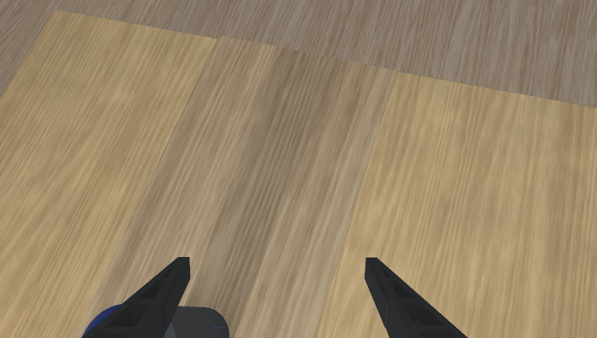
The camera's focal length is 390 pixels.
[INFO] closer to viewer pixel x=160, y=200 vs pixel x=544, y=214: Pixel x=544, y=214.
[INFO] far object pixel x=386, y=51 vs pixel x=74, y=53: Pixel x=386, y=51.
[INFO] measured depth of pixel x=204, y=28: 1.298 m.
